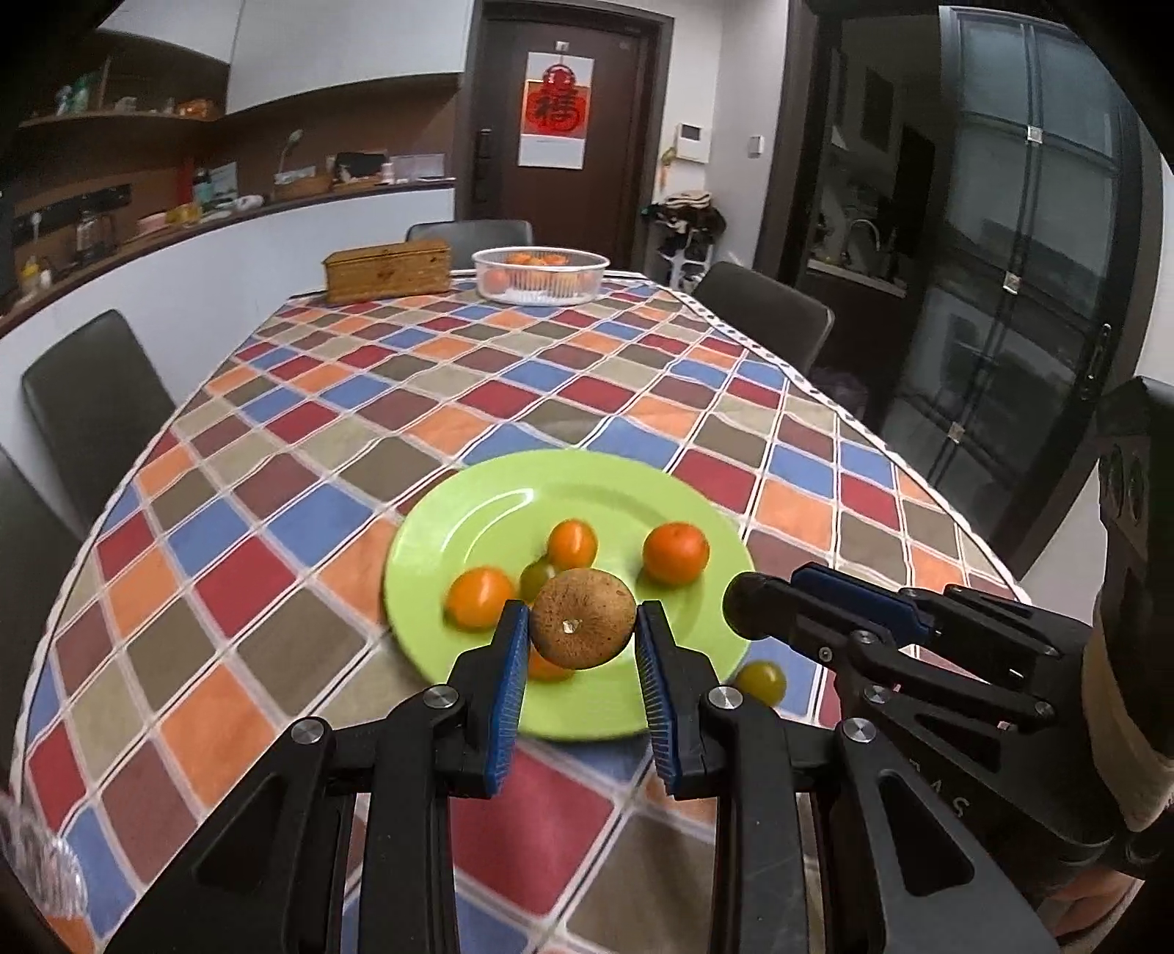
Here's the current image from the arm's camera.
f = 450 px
### After a 90-degree clockwise rotation of the image, is the yellow-green fruit at <761, 681> positioned above or below the brown round fruit at <584, 621>?
Below.

### If the yellow-green fruit at <761, 681> started tipping sideways toward the brown round fruit at <584, 621>, which side of the yellow-green fruit at <761, 681>, right or left as the camera sees it, would need a brace?
Left.

